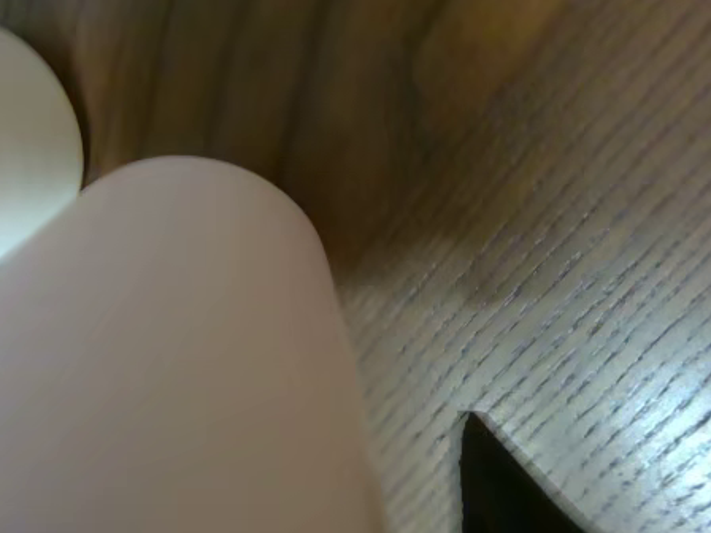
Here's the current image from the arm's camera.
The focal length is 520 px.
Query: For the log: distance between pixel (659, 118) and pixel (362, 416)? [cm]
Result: 9.6 centimetres
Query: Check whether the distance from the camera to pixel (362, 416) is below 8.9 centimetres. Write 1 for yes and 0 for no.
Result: 0
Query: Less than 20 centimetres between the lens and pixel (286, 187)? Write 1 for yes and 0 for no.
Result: 1
